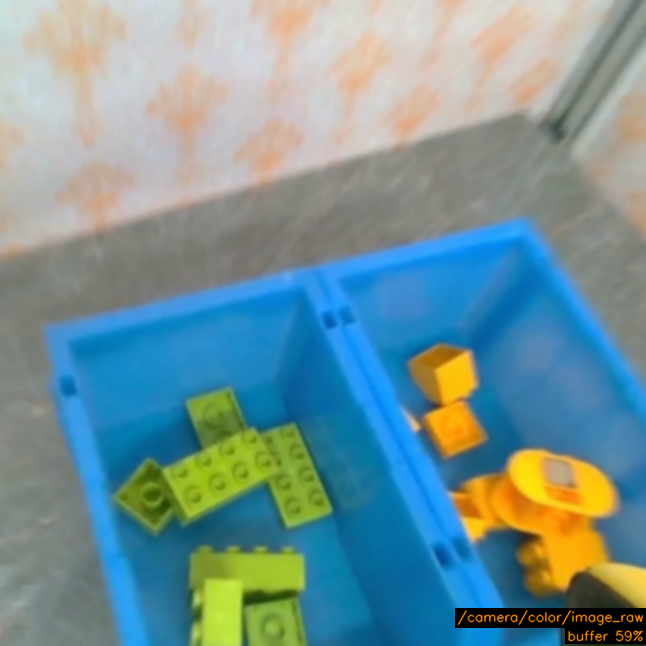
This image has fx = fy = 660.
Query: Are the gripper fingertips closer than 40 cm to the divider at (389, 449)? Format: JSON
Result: {"value": true}
